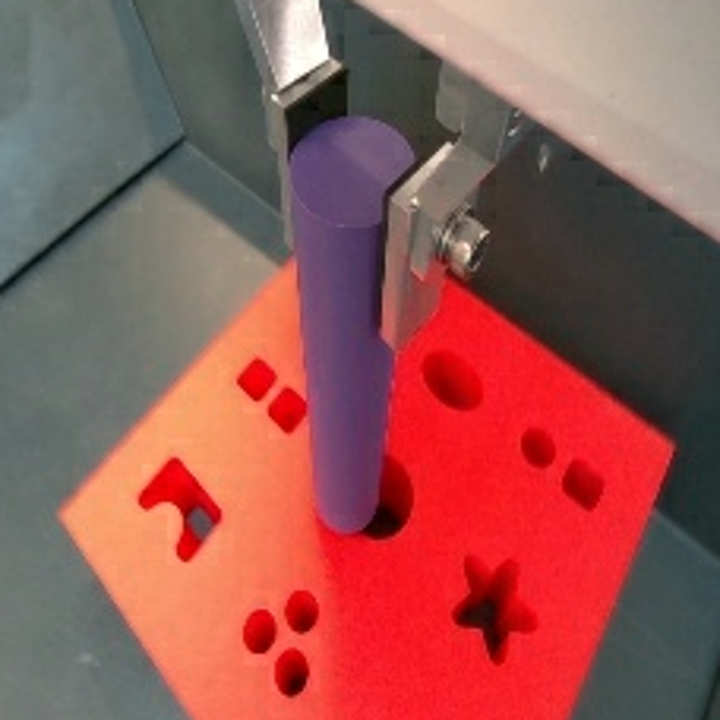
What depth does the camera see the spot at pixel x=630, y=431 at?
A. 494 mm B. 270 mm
B.
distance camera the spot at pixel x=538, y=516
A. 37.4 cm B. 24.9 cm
B.
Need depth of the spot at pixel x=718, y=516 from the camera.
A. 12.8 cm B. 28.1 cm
B.
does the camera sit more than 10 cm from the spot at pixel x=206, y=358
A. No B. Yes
B.
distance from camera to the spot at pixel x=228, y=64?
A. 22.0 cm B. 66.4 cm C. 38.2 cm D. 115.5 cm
C.
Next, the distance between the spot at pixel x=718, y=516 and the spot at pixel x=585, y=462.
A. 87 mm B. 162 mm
A.
